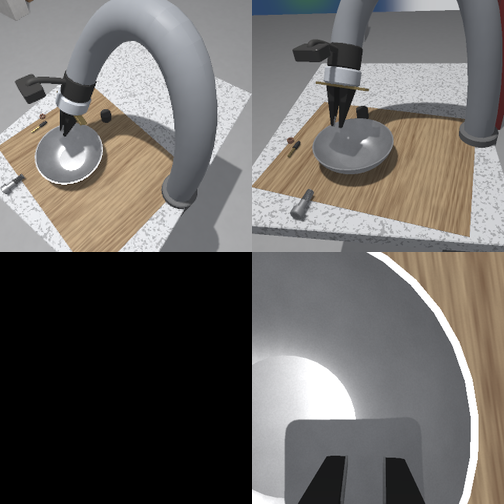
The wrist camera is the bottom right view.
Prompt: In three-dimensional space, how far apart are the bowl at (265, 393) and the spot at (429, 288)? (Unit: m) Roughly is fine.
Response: Roughly 0.10 m.

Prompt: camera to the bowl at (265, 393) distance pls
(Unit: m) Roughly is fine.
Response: Its depth is about 0.23 m.

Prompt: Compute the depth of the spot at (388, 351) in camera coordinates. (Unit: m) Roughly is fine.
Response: 0.22 m or so.

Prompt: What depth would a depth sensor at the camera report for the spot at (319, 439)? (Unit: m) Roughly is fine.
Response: 0.23 m or so.

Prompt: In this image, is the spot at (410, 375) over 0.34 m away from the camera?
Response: no

